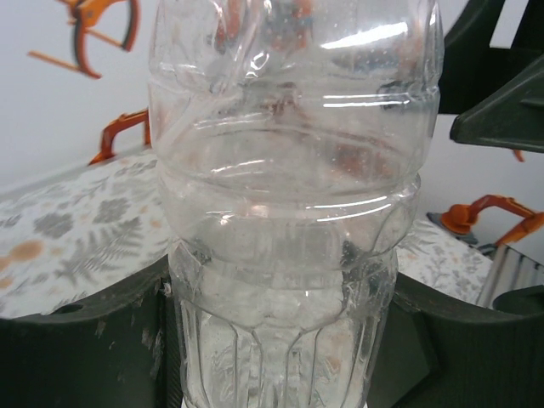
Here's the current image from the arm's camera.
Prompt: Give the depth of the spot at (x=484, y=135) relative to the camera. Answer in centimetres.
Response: 16.9 cm

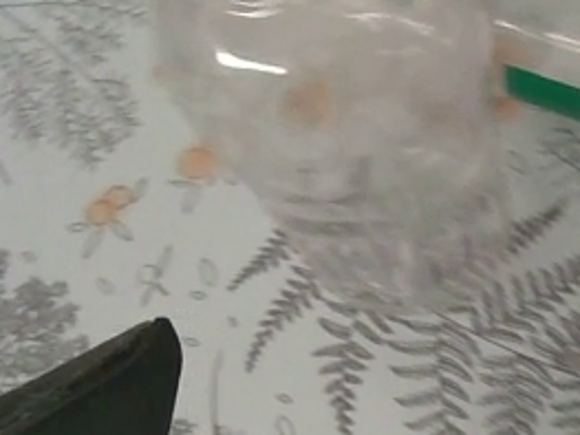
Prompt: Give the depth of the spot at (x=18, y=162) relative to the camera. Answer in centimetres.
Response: 33.5 cm

